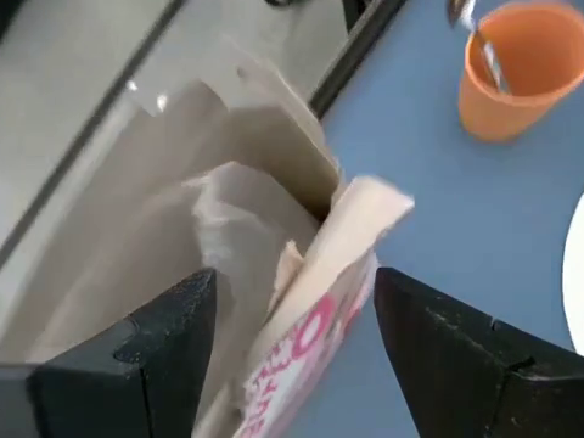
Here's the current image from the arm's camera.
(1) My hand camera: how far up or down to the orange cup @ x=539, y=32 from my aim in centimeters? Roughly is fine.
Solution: Up by 9 centimetres
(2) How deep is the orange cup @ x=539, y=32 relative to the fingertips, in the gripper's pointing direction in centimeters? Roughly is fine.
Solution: 22 centimetres
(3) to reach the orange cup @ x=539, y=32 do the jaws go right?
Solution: Yes
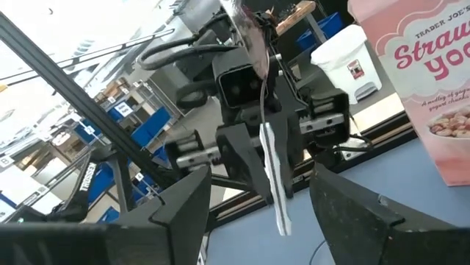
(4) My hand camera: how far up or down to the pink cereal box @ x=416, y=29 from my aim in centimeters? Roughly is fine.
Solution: Up by 7 centimetres
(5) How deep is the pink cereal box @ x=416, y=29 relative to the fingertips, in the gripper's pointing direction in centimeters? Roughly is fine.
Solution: 17 centimetres
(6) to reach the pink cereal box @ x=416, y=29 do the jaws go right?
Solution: Yes
